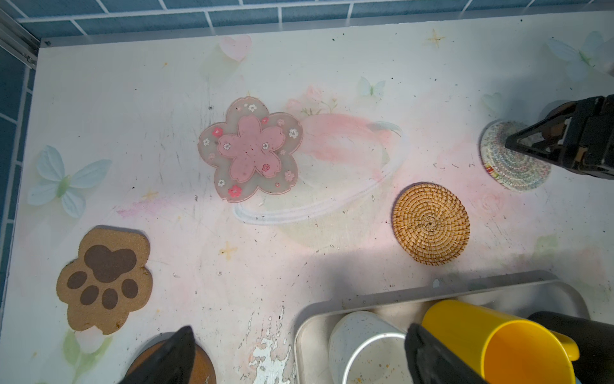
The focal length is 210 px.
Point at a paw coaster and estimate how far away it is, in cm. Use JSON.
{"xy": [105, 279], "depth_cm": 28.0}
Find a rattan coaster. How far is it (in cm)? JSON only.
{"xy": [431, 223], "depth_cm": 30.3}
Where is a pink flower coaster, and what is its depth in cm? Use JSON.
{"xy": [250, 149], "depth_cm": 31.8}
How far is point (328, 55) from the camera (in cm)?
35.3
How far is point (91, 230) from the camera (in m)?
0.29
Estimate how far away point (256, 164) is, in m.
0.31
